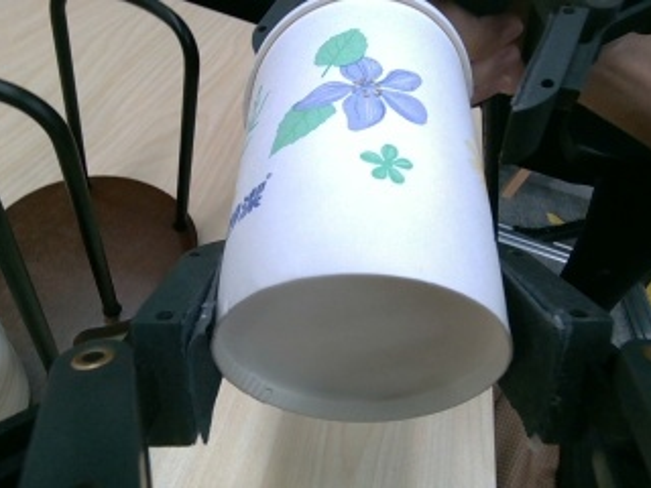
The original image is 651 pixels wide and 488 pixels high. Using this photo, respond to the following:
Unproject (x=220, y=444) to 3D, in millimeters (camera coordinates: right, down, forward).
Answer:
(-46, 88, 192)

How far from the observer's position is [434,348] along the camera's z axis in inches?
2.83

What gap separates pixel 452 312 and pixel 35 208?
0.816ft

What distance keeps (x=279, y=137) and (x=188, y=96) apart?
136 millimetres

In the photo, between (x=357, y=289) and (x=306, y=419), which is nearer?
(x=357, y=289)

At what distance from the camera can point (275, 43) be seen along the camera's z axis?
3.77 inches

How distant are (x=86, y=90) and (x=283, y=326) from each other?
34.7cm

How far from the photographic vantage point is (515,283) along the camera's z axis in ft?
0.25

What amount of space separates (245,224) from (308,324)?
0.063ft

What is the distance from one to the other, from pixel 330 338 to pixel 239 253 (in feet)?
0.07

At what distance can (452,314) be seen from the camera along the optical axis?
6.4 cm

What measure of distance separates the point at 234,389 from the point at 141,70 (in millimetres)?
296

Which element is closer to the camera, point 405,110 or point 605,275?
point 405,110

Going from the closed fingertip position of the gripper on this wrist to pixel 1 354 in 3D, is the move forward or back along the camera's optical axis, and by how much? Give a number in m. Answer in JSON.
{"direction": "forward", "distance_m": 0.031}

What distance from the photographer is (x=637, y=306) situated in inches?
49.29

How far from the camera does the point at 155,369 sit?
6.7 centimetres

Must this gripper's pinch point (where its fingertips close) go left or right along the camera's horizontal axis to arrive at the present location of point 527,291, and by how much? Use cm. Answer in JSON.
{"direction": "right", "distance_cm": 2.8}

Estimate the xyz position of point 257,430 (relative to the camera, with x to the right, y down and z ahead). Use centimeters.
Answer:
(-3.1, 8.5, 20.0)

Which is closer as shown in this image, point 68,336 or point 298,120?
point 298,120

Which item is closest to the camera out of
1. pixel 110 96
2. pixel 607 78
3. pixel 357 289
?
pixel 357 289

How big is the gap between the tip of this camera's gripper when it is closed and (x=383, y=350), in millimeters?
42

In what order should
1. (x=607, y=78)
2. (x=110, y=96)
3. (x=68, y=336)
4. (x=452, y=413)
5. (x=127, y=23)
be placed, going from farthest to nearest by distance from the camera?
(x=127, y=23) > (x=110, y=96) > (x=607, y=78) > (x=452, y=413) > (x=68, y=336)

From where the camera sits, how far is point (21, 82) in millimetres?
320

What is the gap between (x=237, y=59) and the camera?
42.1cm

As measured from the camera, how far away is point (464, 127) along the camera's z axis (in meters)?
0.08

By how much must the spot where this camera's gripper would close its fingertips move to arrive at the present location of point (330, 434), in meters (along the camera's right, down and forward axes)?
(-0.004, 0.083, 0.094)

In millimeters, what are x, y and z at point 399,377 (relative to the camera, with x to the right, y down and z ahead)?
(13, 24, 79)
